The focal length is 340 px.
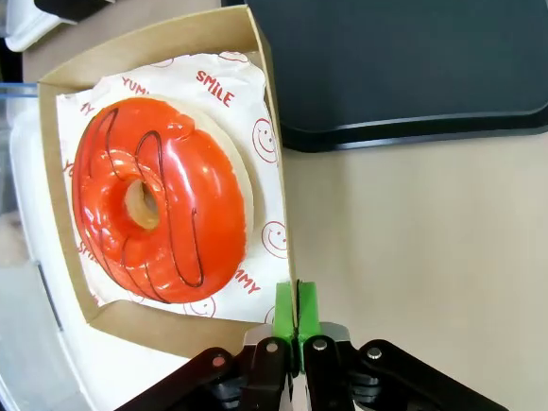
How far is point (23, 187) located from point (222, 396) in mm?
387

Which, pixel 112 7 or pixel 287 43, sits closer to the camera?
pixel 287 43

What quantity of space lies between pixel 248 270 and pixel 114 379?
36.8 cm

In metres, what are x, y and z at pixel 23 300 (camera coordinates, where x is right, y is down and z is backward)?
(-0.302, 0.116, -0.323)

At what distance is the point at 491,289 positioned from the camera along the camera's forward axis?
22.6 cm

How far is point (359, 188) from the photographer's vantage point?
0.243 meters

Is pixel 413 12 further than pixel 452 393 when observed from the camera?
Yes

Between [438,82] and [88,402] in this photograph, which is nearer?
[438,82]

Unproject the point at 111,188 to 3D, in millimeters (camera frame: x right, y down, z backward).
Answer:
(-66, -7, -129)

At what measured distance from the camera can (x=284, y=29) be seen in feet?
0.768

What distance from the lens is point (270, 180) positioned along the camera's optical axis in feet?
0.433

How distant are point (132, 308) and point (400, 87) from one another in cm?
22.4

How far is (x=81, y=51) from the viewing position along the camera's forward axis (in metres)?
0.295

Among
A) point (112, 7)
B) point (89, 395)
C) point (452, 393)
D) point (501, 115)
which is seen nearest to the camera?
point (452, 393)

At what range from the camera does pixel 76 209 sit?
0.447ft

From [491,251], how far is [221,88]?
0.223 m

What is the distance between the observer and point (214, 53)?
132mm

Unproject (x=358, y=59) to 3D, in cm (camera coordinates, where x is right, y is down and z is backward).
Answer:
(6.0, -10.4, -22.4)

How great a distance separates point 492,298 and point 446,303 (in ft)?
0.132

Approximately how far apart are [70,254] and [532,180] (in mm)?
309

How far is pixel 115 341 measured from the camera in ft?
1.089

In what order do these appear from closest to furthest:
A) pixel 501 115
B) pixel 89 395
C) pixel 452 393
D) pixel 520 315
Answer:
1. pixel 452 393
2. pixel 501 115
3. pixel 520 315
4. pixel 89 395

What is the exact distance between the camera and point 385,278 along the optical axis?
0.822 feet
